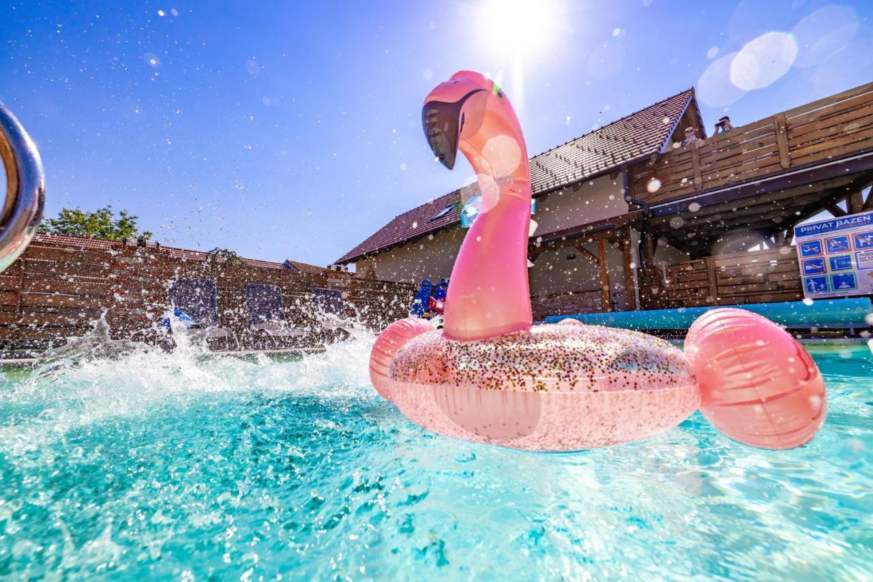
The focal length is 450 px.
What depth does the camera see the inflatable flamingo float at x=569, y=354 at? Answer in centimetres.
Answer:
123 centimetres or so.
